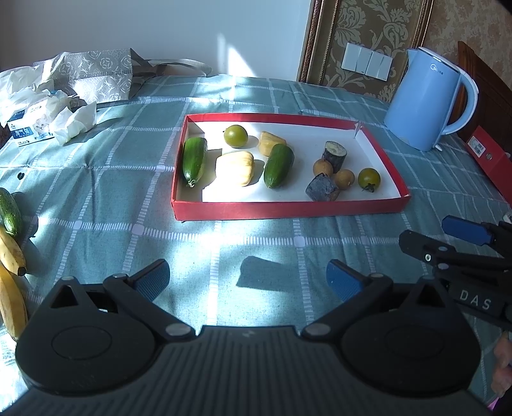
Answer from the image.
Query: How wide must the gripper open to fit around the small cucumber at (280, 162) in millimeters?
Result: 30 millimeters
Query: Based on this photo, what's the distance between the patterned bag at (96, 75) and the small cucumber at (280, 162) in millimeters?
Result: 450 millimeters
Query: Tell me the distance between the camera and the blue kettle. (in millimeters)
Result: 409 millimeters
